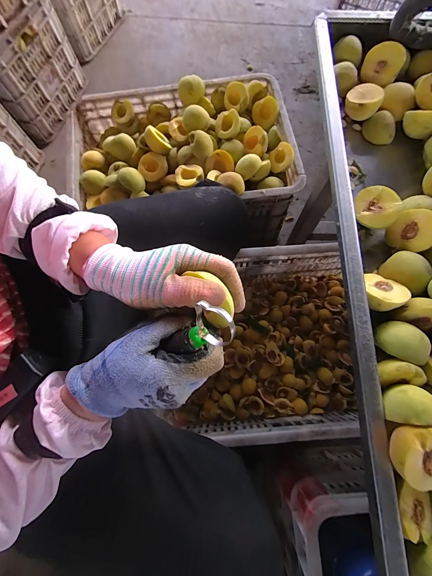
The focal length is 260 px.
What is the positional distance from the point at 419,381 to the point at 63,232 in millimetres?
418

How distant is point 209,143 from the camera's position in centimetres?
58.3

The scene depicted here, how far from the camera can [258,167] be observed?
0.57 meters

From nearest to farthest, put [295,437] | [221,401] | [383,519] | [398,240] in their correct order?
[383,519] < [398,240] < [295,437] < [221,401]

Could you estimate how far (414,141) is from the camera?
1.473ft

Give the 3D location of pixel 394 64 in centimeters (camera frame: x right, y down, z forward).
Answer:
(30.7, -38.1, 44.3)

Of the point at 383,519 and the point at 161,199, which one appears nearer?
the point at 383,519

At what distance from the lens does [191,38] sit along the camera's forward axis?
1.12 meters

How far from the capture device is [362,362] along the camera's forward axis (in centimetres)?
29.4

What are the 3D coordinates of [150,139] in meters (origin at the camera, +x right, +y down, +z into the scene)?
(-0.144, -0.329, 0.593)

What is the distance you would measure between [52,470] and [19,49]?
3.603 ft

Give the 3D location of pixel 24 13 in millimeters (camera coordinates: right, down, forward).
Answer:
(-531, -761, 761)

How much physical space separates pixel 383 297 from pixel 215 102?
0.64 meters

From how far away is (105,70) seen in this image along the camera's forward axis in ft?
3.56

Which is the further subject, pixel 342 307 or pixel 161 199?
pixel 342 307

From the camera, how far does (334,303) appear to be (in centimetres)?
58.9

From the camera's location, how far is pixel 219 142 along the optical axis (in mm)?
633

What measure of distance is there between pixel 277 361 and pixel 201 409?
19.9 centimetres

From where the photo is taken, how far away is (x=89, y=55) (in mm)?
1086

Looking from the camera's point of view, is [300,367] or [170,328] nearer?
[170,328]

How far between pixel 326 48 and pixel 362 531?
2.725 ft

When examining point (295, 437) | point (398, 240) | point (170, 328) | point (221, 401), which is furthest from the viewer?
point (221, 401)

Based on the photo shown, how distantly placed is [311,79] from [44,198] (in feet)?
3.89
